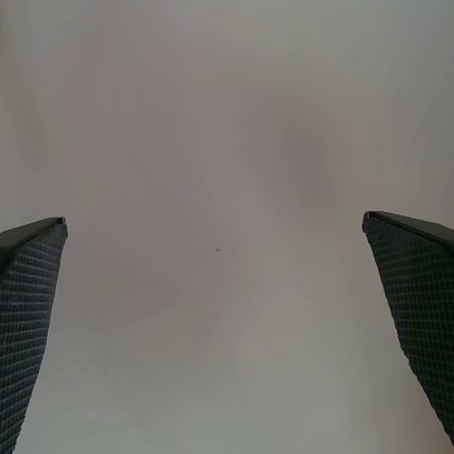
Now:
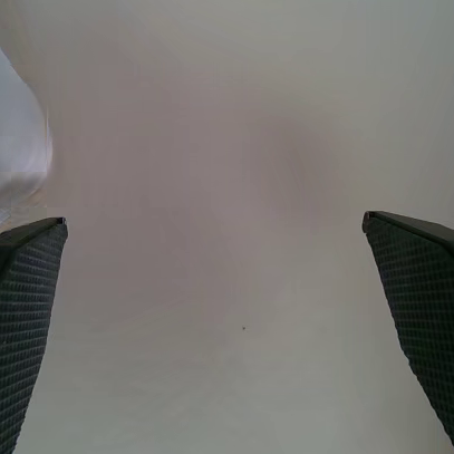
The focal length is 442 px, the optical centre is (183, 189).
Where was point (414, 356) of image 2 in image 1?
on the gripper
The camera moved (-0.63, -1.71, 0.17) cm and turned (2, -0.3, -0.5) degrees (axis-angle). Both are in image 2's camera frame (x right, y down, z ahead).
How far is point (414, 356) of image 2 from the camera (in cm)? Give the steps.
Same point in image 1: it moves with the camera, so can't triangulate
Depth ≈ 8.2 cm
